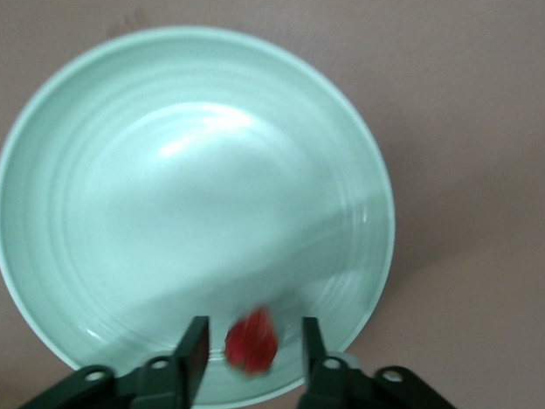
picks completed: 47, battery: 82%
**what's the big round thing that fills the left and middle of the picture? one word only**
plate

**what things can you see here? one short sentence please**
a pale green plate on a brownish surface, a small red strawberry-like object and two black gripper jaws.

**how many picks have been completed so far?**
47 picks

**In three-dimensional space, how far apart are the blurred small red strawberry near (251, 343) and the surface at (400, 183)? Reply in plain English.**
About 12.1 cm.

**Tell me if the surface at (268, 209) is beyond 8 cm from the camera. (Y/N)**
Y

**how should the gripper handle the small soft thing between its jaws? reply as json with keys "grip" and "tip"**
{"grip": "gentle", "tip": "close the jaws slowly and stop at light contact so it doesn't get squashed"}

